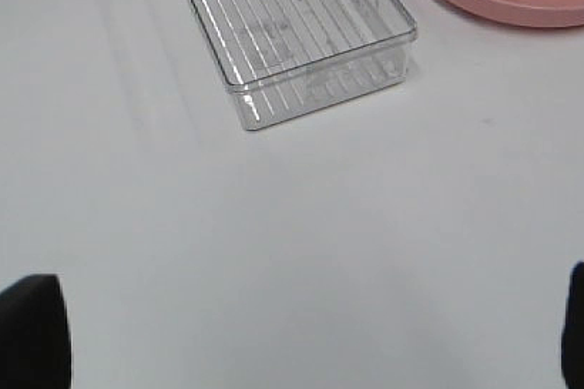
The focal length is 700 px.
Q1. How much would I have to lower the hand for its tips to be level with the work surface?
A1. 0.246 meters.

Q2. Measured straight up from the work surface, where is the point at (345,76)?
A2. 0.024 meters.

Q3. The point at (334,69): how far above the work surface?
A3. 0.036 meters.

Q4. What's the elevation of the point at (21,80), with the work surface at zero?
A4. 0.000 meters.

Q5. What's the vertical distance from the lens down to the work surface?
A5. 0.358 meters.

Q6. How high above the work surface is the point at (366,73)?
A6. 0.022 meters.

